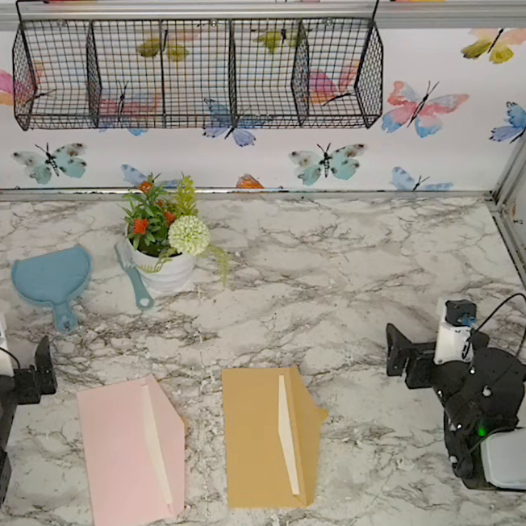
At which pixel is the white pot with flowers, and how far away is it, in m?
(162, 226), 0.988 m
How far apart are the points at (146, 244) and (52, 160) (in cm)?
36.3
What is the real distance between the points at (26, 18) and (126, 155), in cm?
34.2
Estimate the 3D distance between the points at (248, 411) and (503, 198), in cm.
72.7
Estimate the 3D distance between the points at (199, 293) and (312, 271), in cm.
21.6
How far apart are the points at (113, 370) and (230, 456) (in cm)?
23.3
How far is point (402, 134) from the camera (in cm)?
116.6
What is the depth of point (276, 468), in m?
0.888
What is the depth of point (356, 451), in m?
0.905
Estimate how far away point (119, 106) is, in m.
1.122
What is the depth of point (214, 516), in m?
0.848
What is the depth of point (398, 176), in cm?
124.5
